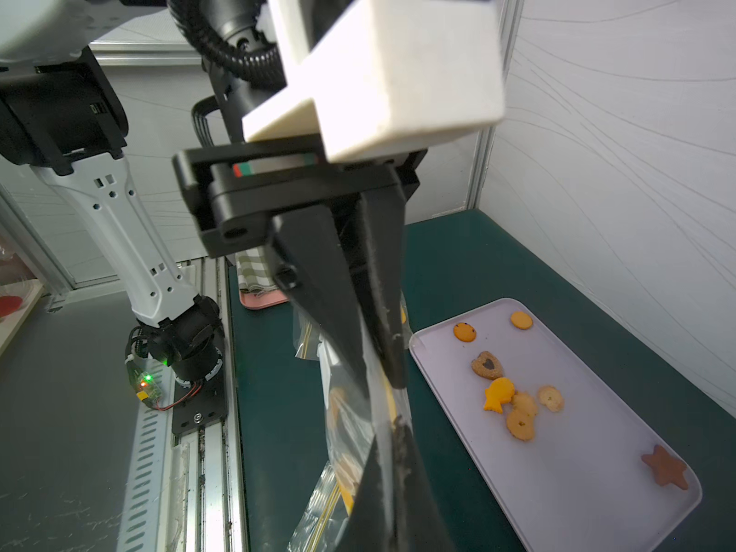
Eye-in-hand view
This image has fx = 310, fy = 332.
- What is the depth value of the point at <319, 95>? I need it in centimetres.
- Approximately 7.6 centimetres.
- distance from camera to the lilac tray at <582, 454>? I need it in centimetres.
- Approximately 43.6 centimetres.
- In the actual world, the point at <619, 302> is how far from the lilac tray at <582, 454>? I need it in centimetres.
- Approximately 34.8 centimetres.
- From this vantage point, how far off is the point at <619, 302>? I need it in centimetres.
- Approximately 62.4 centimetres.
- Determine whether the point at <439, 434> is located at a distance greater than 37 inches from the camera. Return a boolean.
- False
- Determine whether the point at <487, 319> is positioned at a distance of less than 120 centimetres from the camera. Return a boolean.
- True
